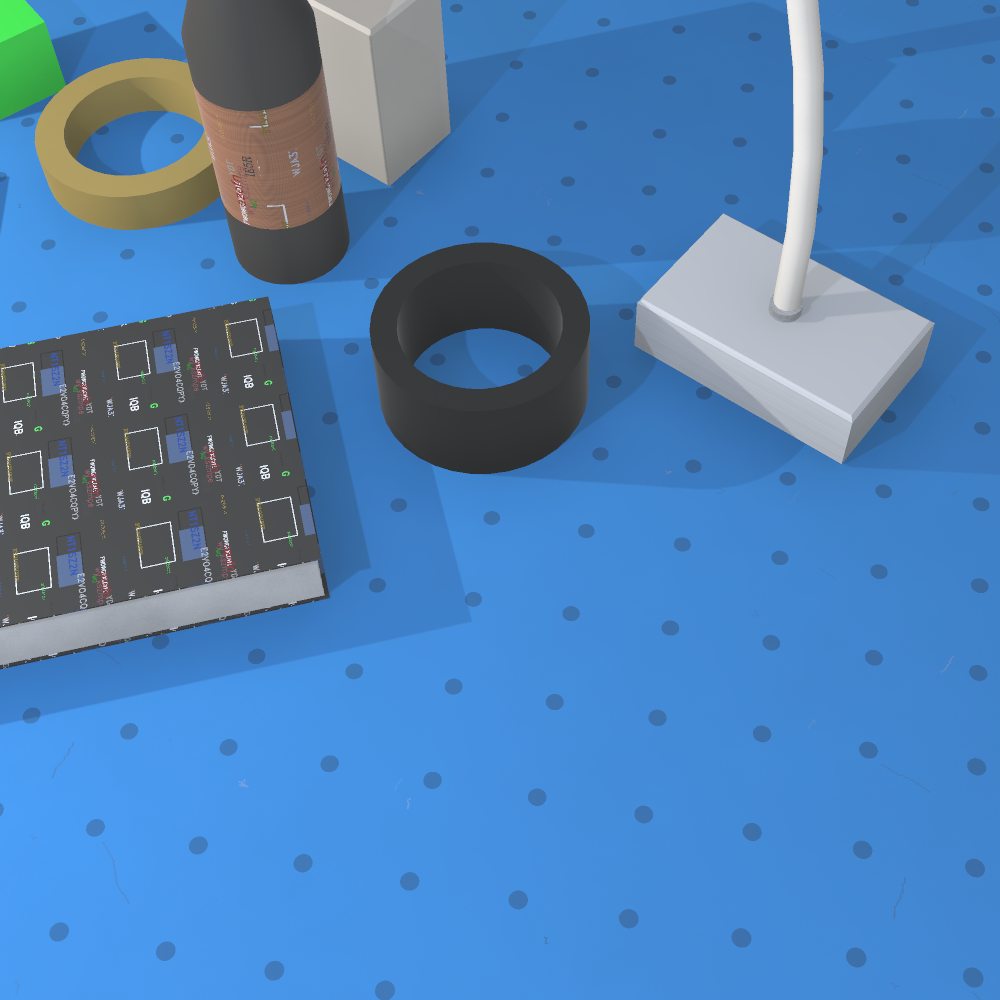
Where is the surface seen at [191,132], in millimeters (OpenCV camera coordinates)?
(-170, -203, 856)

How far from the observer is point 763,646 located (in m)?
0.665

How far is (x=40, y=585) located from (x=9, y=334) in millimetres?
179

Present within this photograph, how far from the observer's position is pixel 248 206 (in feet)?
2.453

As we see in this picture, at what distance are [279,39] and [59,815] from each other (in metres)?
0.342

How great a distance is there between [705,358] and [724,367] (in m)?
0.011

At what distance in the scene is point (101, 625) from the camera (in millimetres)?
664

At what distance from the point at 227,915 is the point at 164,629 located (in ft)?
0.439

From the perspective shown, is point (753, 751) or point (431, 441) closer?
point (753, 751)

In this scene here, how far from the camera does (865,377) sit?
2.299 feet

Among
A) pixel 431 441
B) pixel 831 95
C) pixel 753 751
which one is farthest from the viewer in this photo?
pixel 831 95

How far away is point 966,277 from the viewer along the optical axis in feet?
2.556

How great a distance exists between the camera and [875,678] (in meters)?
0.655

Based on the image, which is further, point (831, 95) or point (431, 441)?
point (831, 95)

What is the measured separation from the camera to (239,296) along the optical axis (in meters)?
0.787

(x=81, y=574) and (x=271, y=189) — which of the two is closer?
(x=81, y=574)

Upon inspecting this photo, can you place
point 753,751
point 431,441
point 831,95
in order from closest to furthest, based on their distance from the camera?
point 753,751
point 431,441
point 831,95

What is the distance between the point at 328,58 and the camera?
2.558ft

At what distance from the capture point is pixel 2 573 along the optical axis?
659mm

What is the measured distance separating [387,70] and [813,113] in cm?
22.5

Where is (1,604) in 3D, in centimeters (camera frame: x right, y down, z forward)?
(-20.9, 4.4, 65.0)

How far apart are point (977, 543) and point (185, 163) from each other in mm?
440

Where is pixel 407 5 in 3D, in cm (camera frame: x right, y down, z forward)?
(-4.5, -24.1, 75.5)
